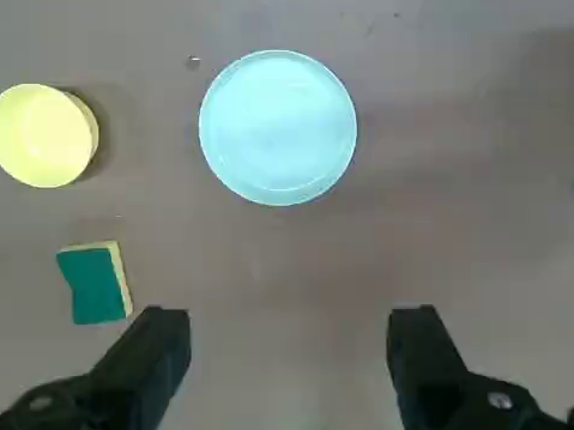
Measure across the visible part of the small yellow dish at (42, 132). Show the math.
True size ≈ 11.6 cm
Edges: (23, 182), (56, 90)
Size in the image = √((56 - 23)² + (182 - 90)²) = 98 px
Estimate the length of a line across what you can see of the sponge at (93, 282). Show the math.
True size ≈ 6.8 cm
Edges: (71, 288), (123, 275)
Size in the image = √((123 - 71)² + (288 - 275)²) = 54 px
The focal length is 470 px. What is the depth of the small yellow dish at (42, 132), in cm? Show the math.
Depth = focal length × true size / size in the image = 470 × 11.6 / 98 = 55.6 cm
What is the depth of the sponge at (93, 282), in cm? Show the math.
Depth = focal length × true size / size in the image = 470 × 6.8 / 54 = 59.2 cm
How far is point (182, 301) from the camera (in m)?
0.62
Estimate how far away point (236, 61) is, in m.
0.52
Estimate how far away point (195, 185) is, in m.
0.58
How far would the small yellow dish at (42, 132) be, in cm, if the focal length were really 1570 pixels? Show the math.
Depth = focal length × true size / size in the image = 1570 × 11.6 / 98 = 185.8 cm
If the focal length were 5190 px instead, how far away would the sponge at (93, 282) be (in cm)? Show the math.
Depth = focal length × true size / size in the image = 5190 × 6.8 / 54 = 653.6 cm
